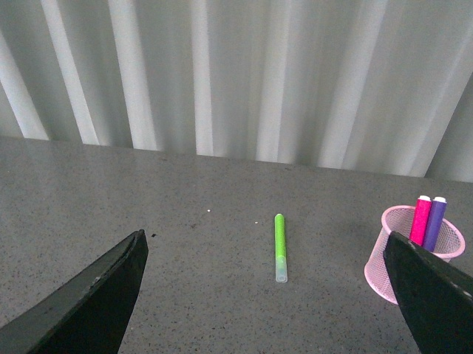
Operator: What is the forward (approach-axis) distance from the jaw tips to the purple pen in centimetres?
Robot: Around 21 centimetres to go.
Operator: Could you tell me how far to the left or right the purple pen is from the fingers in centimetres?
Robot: Approximately 24 centimetres to the right.
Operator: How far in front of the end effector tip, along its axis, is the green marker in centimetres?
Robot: 28 centimetres from the fingertips.
